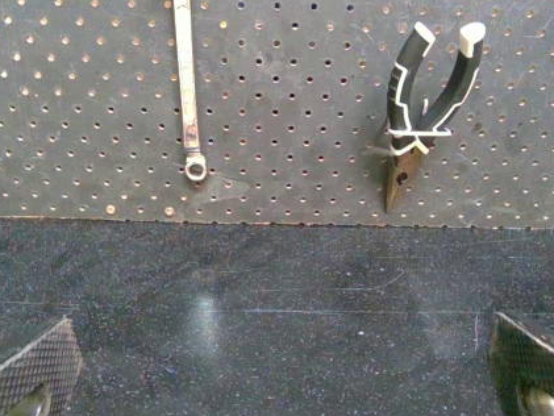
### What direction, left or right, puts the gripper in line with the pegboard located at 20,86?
Left

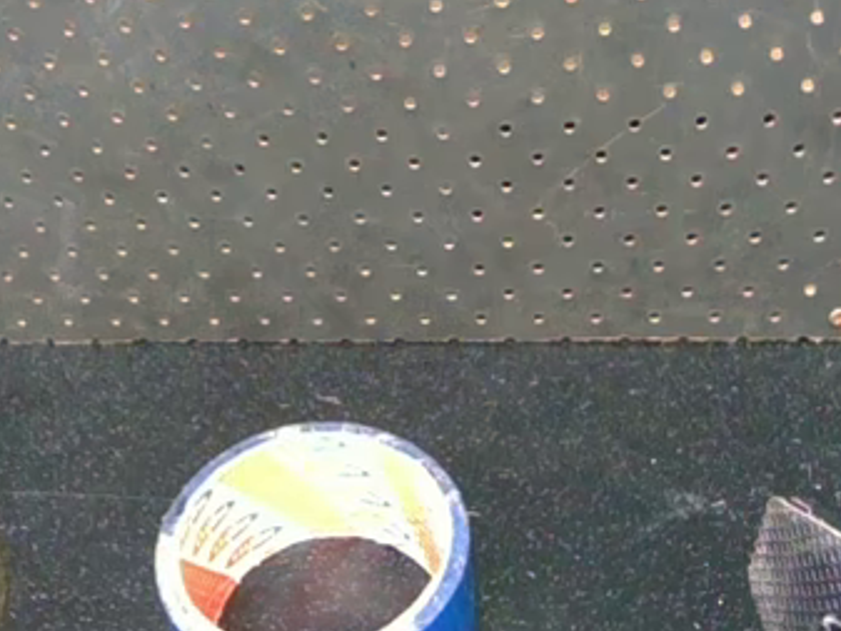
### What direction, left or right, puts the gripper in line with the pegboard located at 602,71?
Right

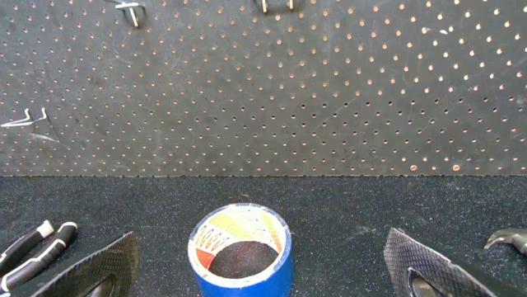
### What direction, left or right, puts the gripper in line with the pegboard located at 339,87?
Right

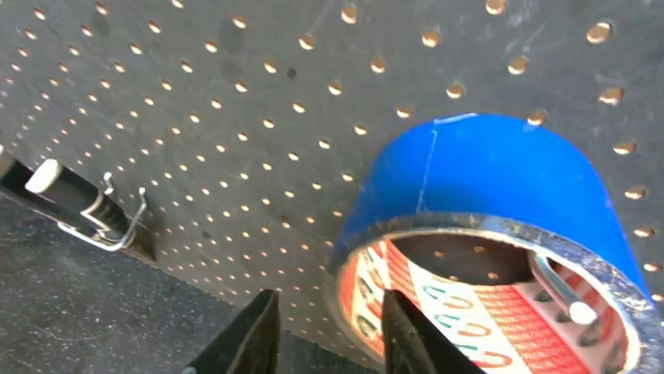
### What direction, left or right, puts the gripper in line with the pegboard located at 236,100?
Left

